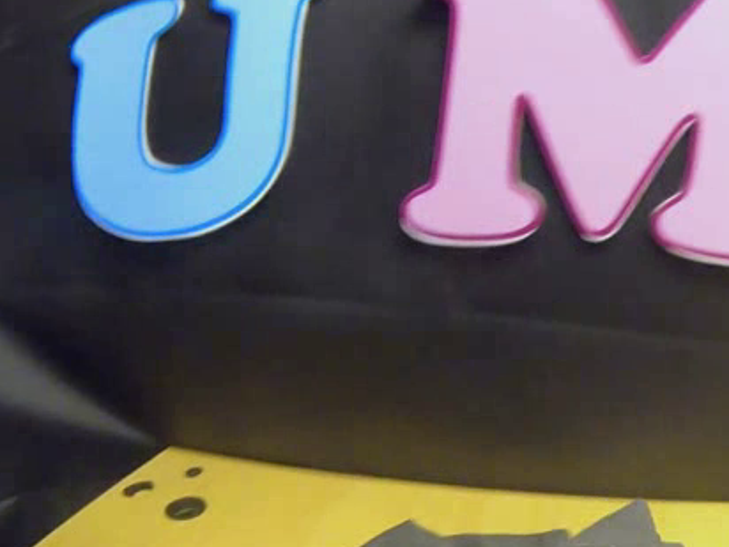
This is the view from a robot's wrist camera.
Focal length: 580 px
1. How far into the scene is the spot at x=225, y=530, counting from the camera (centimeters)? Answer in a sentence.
The camera is separated from the spot at x=225, y=530 by 55.0 cm.
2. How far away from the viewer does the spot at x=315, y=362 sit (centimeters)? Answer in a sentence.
The distance between the lens and the spot at x=315, y=362 is 56.3 cm.
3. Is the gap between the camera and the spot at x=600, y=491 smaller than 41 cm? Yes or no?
No
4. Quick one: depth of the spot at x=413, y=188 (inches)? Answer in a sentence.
In camera coordinates, the spot at x=413, y=188 has a depth of 18.2 in.
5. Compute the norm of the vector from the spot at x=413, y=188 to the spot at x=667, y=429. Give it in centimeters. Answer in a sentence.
The spot at x=413, y=188 and the spot at x=667, y=429 are 35.2 cm apart.
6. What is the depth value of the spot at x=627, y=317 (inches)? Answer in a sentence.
Along the camera's viewing axis, the spot at x=627, y=317 is 17.4 in out.
